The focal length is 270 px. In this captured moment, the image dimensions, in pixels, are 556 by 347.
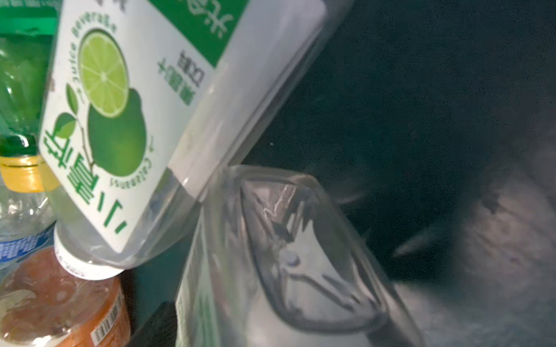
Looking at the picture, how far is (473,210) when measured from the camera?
0.087 m

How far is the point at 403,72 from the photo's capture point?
81 mm

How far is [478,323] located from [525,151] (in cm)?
5.5

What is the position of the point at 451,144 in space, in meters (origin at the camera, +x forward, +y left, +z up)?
(0.083, -0.050, 0.008)

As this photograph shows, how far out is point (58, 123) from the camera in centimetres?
8.7

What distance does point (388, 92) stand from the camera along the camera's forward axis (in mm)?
85

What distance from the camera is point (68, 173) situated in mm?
90

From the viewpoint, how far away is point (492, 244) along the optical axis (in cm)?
8.8

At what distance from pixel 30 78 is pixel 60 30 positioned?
0.032 m

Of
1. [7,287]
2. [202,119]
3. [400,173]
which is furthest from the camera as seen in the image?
[7,287]

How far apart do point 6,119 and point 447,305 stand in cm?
17.6

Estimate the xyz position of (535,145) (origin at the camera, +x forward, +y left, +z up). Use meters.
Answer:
(0.076, -0.067, 0.007)

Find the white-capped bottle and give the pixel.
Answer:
(285, 293)

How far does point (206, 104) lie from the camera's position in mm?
66

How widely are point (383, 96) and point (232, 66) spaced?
0.049 m

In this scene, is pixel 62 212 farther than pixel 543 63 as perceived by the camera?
Yes

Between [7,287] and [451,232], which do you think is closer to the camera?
[451,232]

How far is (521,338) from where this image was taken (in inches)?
3.68

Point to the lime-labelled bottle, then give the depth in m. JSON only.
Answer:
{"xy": [140, 85], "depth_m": 0.069}
